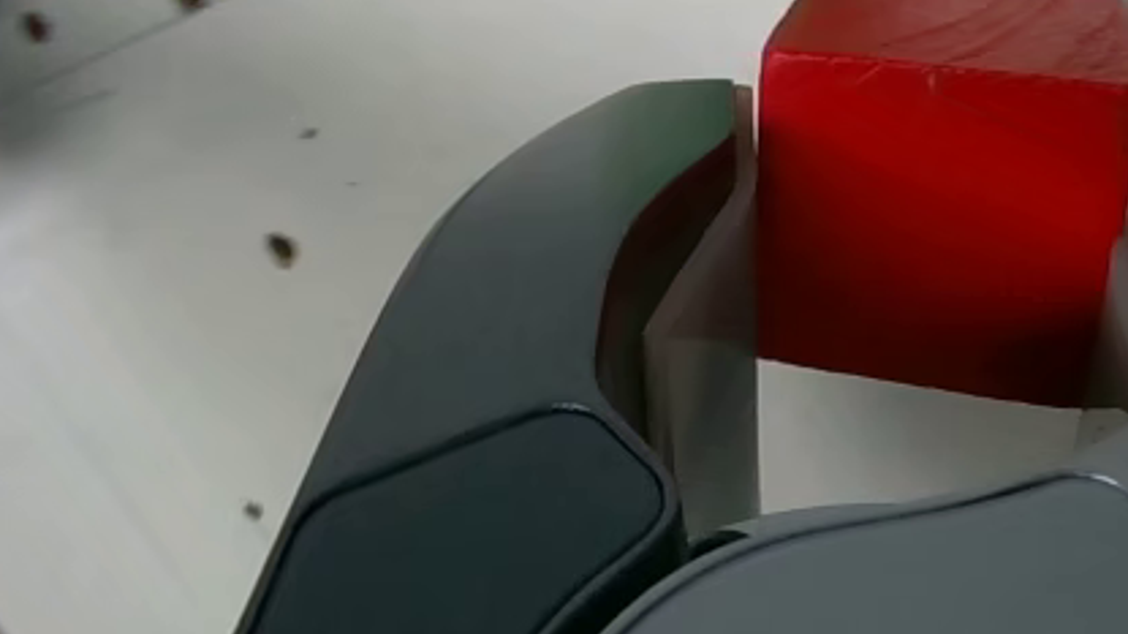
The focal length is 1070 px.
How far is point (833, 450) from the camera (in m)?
0.26
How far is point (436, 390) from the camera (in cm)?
7.9
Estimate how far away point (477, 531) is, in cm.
6.9
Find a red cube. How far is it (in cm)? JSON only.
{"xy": [952, 118], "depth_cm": 10.1}
